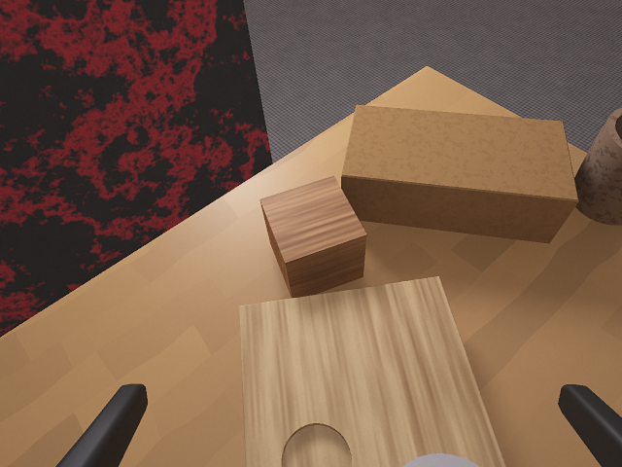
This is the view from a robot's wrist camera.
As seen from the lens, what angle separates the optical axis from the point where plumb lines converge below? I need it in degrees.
35 deg.
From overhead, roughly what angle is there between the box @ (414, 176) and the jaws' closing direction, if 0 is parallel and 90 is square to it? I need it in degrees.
11 deg.
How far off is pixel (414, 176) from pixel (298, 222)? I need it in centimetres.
7.2 cm.
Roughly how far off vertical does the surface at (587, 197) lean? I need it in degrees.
4 deg.
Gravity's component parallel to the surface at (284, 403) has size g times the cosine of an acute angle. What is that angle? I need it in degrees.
90 deg.
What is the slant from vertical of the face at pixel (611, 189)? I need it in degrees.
3 deg.
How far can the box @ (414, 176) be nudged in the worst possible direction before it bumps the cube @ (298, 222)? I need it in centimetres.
0.5 cm.
